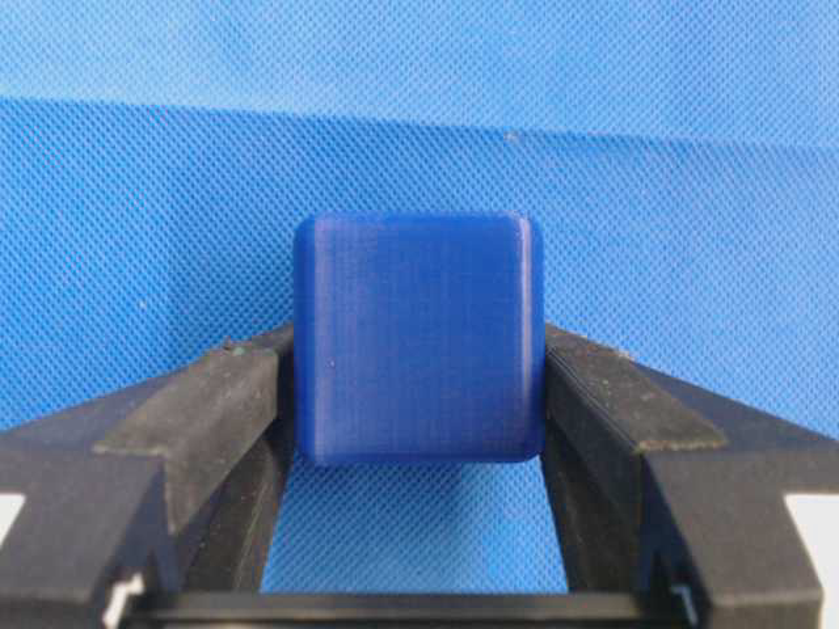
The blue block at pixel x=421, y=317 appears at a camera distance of 13.5 cm.
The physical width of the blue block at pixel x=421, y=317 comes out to 4.1 cm.
